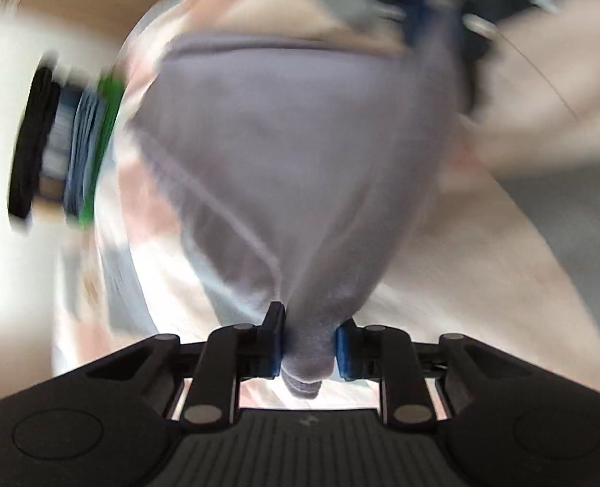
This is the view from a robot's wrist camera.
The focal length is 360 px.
Query: how far away is pixel x=188, y=204 from the camera in this shot
Reply in plain English.
Result: It's roughly 300 millimeters from the lens.
Query: How far does pixel x=274, y=3 sit from pixel x=173, y=150? Reply in plain English.
Result: 161 millimeters or so.
Query: So how far away from us is the folded grey garment @ x=296, y=150 in this picture? Reply in plain English.
Result: The depth is 214 millimeters.
